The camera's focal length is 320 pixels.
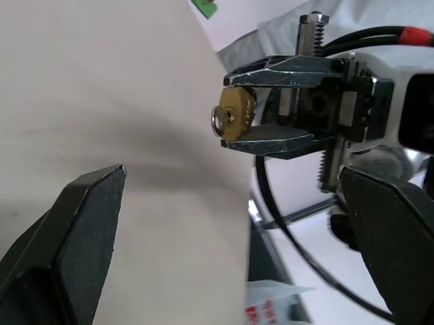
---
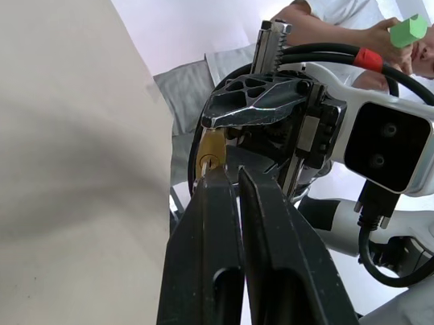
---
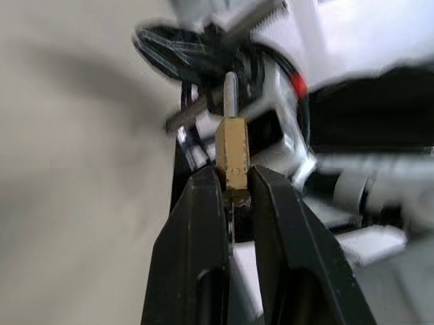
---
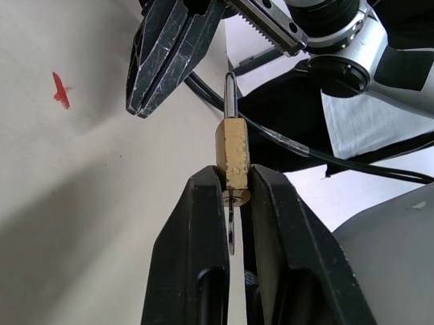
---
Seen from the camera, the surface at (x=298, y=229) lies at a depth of 0.068 m.
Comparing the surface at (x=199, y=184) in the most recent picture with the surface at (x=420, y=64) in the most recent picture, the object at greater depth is the surface at (x=420, y=64) in the most recent picture.
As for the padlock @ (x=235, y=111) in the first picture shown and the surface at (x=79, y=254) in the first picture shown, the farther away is the padlock @ (x=235, y=111) in the first picture shown.
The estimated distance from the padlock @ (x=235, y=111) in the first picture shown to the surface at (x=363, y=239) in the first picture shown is 0.072 m.
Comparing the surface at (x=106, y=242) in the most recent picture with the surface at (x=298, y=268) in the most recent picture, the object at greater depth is the surface at (x=106, y=242) in the most recent picture.
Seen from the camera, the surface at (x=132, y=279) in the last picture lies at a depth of 0.128 m.
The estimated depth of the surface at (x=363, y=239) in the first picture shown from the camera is 0.090 m.
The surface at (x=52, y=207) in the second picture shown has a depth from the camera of 0.180 m.
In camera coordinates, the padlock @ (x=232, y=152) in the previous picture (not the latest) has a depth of 0.098 m.
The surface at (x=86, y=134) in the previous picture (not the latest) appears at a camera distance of 0.201 m.
